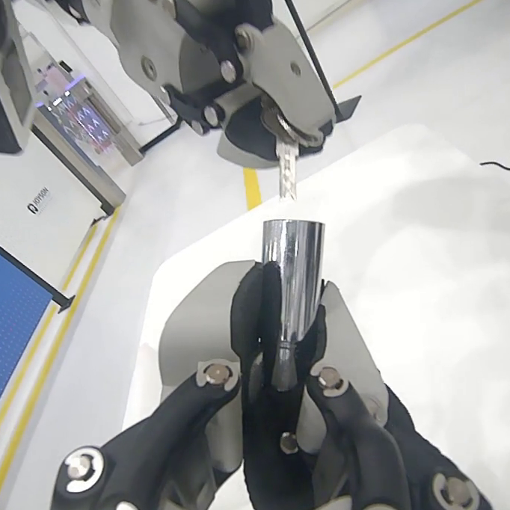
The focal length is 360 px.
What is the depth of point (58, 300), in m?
2.764
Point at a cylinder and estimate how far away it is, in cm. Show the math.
Location: (291, 244)
Edges: (285, 391), (294, 219)
Span in the image = √((294 − 285)² + (391 − 219)²) = 172 px
Physical span ≈ 5.2 cm
Depth = focal length × physical span ÷ span in the image = 360 × 5.2 ÷ 172 = 10.9 cm
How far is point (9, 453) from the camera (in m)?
1.856
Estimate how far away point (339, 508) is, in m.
0.064
